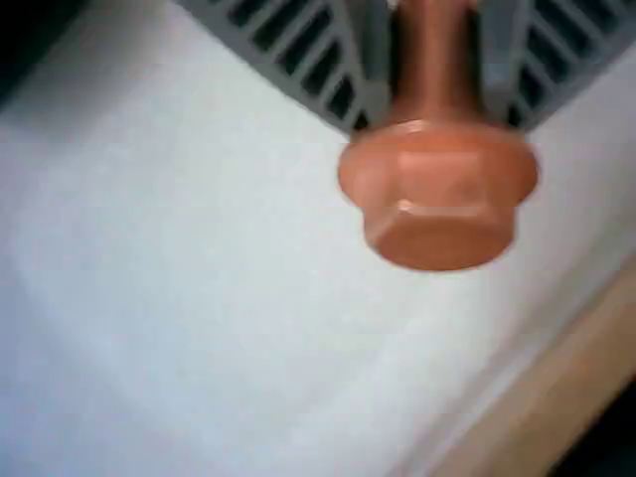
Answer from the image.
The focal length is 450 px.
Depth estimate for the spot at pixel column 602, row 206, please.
Roughly 12.8cm
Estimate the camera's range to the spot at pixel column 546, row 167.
Roughly 12.6cm
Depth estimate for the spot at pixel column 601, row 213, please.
Roughly 12.8cm
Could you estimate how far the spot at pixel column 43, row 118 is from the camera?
Roughly 13.7cm
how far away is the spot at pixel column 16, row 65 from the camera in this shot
Roughly 13.3cm
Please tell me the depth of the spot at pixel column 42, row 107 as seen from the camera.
Roughly 13.6cm
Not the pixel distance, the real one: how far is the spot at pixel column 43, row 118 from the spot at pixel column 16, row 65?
Roughly 1.7cm
